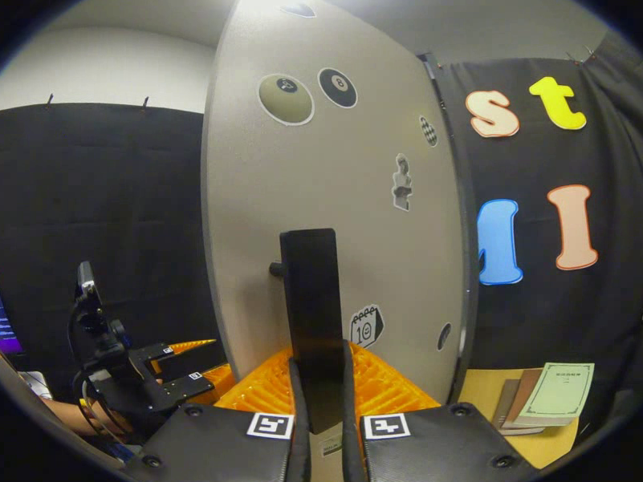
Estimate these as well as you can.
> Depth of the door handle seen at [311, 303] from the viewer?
Approximately 11.5 cm.
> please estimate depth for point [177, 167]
About 74.8 cm from the camera.
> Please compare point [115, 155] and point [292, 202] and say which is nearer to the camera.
Point [292, 202].
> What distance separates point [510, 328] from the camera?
It's roughly 59.5 cm from the lens.
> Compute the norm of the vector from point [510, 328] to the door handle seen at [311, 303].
Close to 81.2 cm.
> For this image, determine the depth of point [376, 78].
21.7 cm.
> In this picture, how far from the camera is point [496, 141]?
62.3 cm or so.
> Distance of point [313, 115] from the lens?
15.9 cm or so.
